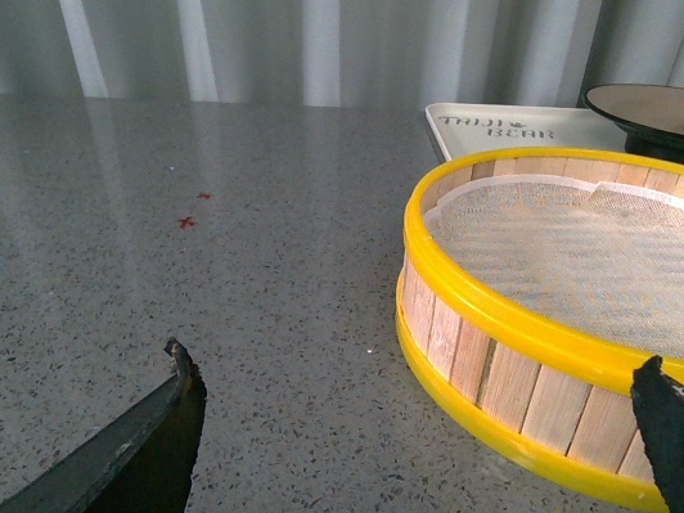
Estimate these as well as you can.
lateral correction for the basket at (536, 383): Right.
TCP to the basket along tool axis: 63mm.
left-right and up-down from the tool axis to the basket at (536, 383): Right: 52mm / down: 56mm.
